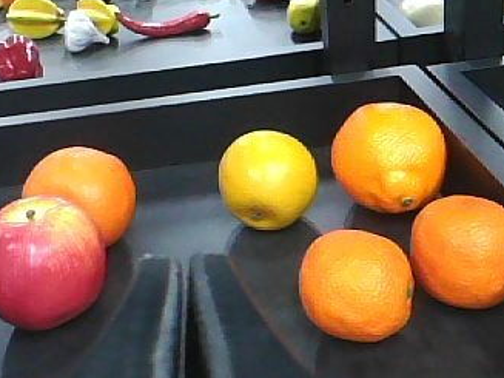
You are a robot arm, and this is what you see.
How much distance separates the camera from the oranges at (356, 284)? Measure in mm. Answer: Approximately 480 millimeters.
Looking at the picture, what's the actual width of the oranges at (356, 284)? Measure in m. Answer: Around 0.072 meters across.
